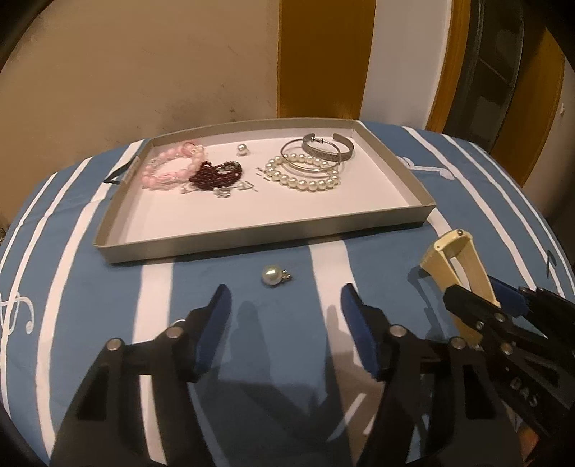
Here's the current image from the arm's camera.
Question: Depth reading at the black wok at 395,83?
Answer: No black wok in view.

Question: Find a single pearl. Give the pixel, then the depth in mm.
Answer: 242,149, 248mm

Question: Less than 300mm between the lens and the loose pearl pendant at 274,276? True or false?
Answer: True.

Question: At which pixel can you see the tray, and how far away, in mm?
Answer: 251,240, 155mm

Question: The spot at pixel 414,230 from the spot at pixel 279,322, distance?
Answer: Approx. 147mm.

